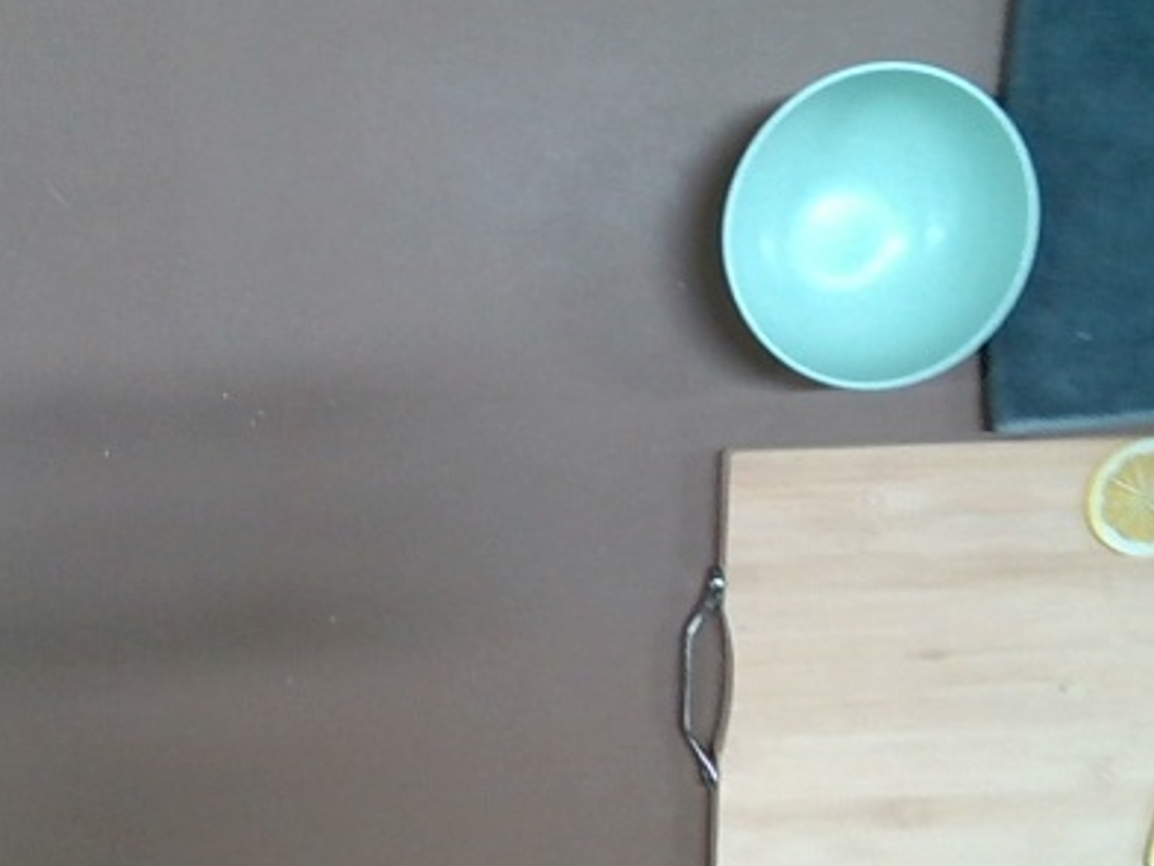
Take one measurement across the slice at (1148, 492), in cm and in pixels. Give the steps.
Physical span ≈ 5.8 cm
Edges: (1148, 438), (1148, 556)
Span in pixels = 556 - 438 = 118 px
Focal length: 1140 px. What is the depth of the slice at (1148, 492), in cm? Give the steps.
Distance = focal length · physical span / span in pixels = 1140 · 5.8 / 118 = 56.0 cm
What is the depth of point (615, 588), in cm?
56.7
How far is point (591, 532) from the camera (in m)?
0.560
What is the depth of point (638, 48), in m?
0.503
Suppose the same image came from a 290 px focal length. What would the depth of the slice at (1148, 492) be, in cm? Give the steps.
Distance = focal length · physical span / span in pixels = 290 · 5.8 / 118 = 14.3 cm
